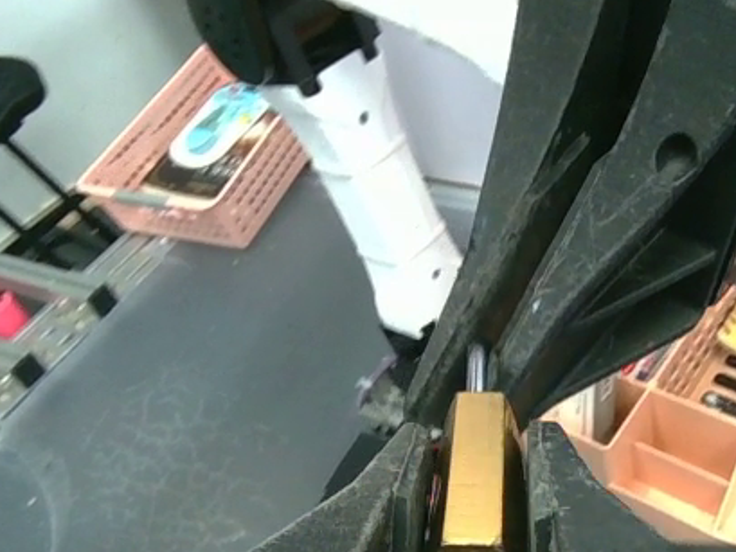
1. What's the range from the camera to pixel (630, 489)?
About 53.9 cm.
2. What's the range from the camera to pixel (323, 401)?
About 74.2 cm.
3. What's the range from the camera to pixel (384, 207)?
About 51.3 cm.
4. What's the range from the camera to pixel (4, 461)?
About 81.3 cm.
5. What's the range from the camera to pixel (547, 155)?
About 16.3 cm.
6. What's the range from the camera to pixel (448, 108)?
About 86.9 cm.
